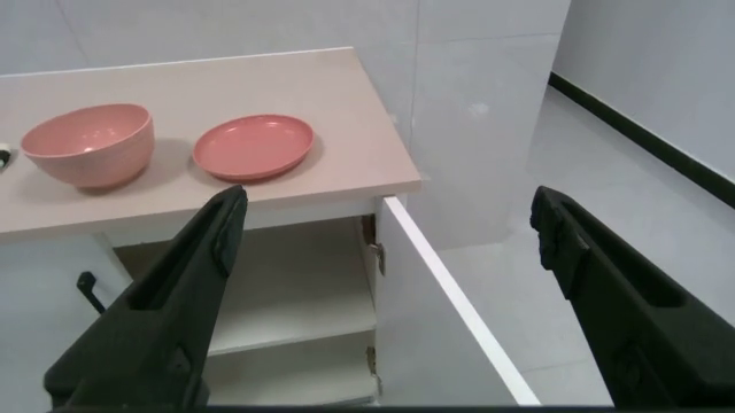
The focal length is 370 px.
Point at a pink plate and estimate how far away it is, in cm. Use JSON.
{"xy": [256, 145], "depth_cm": 54.0}
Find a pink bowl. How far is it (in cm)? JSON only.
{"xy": [85, 155], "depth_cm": 41.3}
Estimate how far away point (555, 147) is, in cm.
177.2
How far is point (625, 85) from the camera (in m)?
1.759
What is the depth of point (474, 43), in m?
0.967
